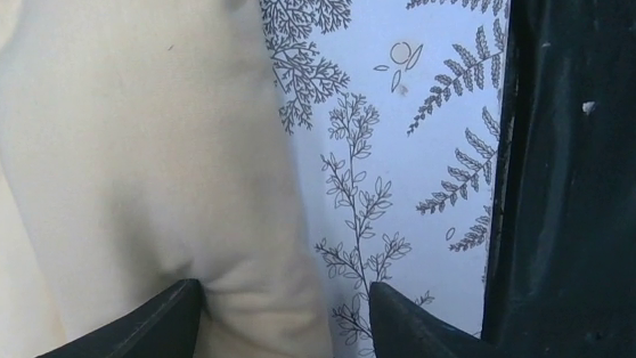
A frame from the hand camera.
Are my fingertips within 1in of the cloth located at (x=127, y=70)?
no

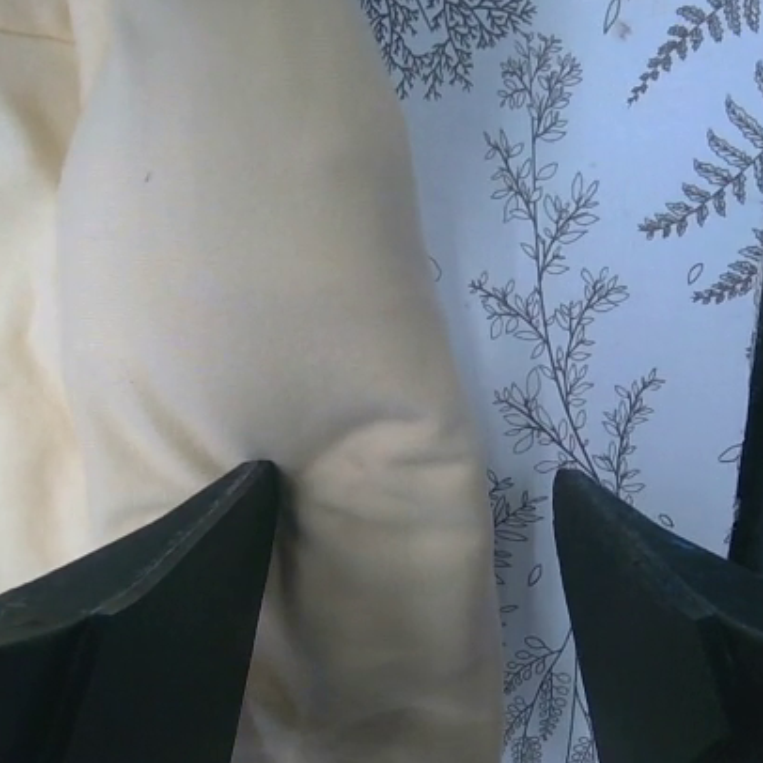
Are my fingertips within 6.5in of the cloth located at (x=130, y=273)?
yes

